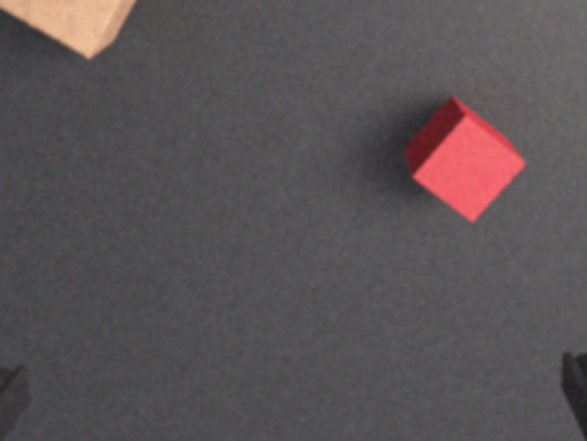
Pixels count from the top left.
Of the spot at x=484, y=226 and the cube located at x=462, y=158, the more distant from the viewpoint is the spot at x=484, y=226.
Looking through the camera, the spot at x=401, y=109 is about 22.3 centimeters away.
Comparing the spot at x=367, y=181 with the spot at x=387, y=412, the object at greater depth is the spot at x=387, y=412.
